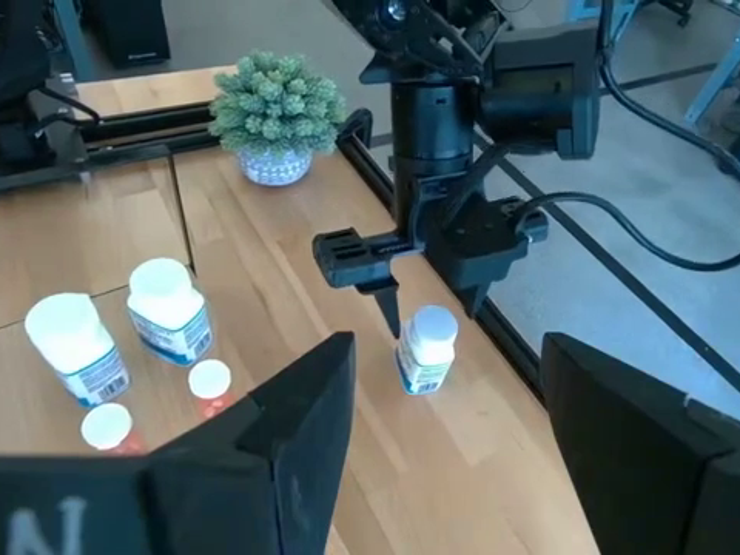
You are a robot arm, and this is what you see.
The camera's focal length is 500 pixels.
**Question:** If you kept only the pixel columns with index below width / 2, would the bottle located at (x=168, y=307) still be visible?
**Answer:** yes

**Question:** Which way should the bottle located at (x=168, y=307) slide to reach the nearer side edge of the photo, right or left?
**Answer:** left

